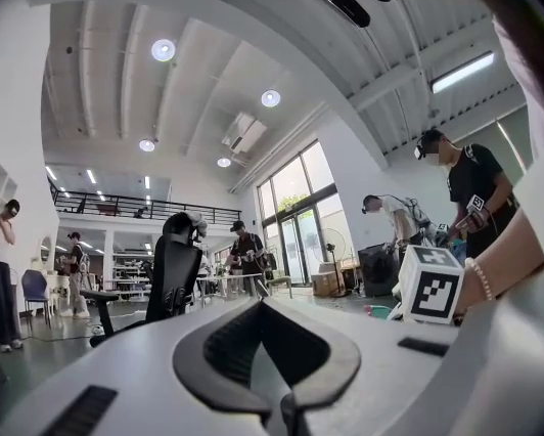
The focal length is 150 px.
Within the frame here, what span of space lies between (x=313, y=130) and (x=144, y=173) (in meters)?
6.275

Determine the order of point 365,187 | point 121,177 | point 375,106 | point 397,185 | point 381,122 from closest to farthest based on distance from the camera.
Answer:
point 375,106 → point 381,122 → point 397,185 → point 365,187 → point 121,177

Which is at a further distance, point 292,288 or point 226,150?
point 226,150

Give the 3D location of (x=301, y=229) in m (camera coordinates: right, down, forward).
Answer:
(1.008, 0.402, 5.283)

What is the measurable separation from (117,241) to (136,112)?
4.545 metres

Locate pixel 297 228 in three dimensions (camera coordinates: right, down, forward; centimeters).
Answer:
(88.4, 37.5, 539.6)

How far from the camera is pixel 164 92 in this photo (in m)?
3.309

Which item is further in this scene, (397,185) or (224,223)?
(224,223)

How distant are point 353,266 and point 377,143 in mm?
2547

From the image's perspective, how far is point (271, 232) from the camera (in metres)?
6.330

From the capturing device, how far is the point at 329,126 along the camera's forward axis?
4.112 metres

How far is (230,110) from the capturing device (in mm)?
4546

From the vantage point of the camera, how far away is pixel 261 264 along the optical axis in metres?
2.142

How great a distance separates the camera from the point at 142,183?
4.860 metres

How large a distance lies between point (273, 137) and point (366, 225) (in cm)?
437.1

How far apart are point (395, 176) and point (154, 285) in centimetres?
413.5

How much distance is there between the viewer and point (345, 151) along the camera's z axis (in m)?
3.761

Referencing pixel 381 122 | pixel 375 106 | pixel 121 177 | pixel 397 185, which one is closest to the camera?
pixel 375 106

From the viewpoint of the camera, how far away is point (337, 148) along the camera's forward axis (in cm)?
392.6

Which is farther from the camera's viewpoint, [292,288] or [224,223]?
[224,223]

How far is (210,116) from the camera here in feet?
15.177

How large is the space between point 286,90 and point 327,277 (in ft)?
17.704

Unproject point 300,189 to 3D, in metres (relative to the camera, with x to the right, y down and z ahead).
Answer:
(0.991, -0.991, 5.369)
